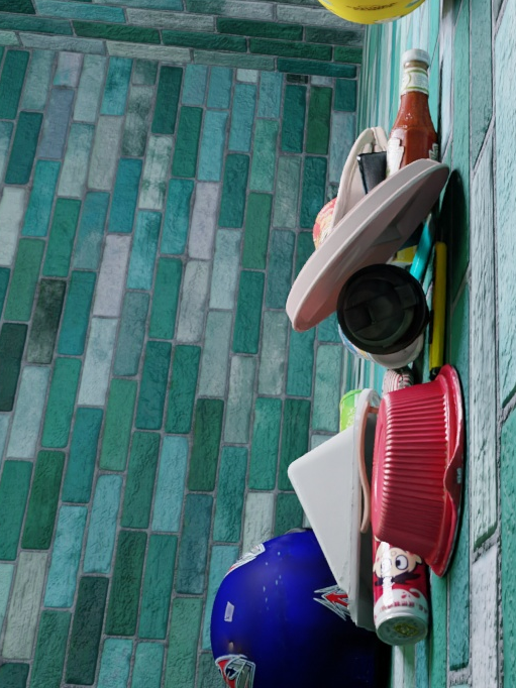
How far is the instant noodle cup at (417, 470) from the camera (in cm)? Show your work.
Opposite edges: (445, 364), (432, 570)
Real size parallel to the image plane ≈ 18.8 cm
Apparent size = √((445 - 432)² + (570 - 364)²) = 206 px
Focal length ≈ 930 px
Depth = focal length × real size / apparent size = 930 × 18.8 / 206 = 84.9 cm
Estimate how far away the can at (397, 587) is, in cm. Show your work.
Opposite edges: (397, 547), (397, 646)
Real size parallel to the image plane ≈ 9.9 cm
Apparent size = 646 - 547 = 99 px
Depth = focal length × real size / apparent size = 930 × 9.9 / 99 = 93.0 cm
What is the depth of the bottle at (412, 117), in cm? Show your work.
Opposite edges: (412, 48), (412, 163)
Real size parallel to the image plane ≈ 13.5 cm
Apparent size = 163 - 48 = 115 px
Depth = focal length × real size / apparent size = 930 × 13.5 / 115 = 109.2 cm
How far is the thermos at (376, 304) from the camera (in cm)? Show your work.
Opposite edges: (336, 309), (427, 309)
Real size parallel to the image plane ≈ 9.7 cm
Apparent size = 427 - 336 = 91 px
Depth = focal length × real size / apparent size = 930 × 9.7 / 91 = 99.1 cm
